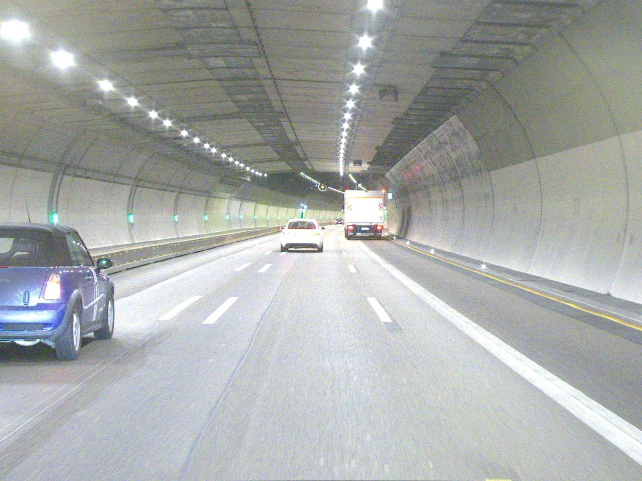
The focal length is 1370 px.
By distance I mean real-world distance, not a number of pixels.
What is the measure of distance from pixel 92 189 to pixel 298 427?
48406mm

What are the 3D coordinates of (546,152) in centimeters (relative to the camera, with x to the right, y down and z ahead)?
(573, -222, 3484)

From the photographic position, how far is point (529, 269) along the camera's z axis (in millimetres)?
36120

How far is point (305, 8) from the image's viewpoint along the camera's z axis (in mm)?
24788

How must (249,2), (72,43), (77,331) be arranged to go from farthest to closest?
(72,43) > (249,2) > (77,331)

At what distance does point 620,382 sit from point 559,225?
70.4 ft

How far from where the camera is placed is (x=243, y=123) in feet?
185

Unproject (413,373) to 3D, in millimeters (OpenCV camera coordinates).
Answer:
(898, 1285, 13329)

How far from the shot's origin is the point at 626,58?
23.0 metres

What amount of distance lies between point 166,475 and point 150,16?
18770mm

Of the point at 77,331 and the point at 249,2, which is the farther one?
the point at 249,2

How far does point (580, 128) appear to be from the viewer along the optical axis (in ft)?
96.5

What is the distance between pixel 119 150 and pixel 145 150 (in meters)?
6.26

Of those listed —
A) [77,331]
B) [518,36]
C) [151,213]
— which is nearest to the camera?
[77,331]

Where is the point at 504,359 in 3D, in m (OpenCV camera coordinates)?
(1.97, 1.27, 14.68)

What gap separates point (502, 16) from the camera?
24.3 metres

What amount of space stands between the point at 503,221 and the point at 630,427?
35461 millimetres

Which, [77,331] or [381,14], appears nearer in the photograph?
[77,331]

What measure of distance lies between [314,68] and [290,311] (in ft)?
47.8

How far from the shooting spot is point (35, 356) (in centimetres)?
1315

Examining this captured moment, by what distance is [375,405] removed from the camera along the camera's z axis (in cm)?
1109

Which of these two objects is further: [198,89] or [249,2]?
[198,89]

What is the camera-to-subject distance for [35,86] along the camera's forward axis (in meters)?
35.9
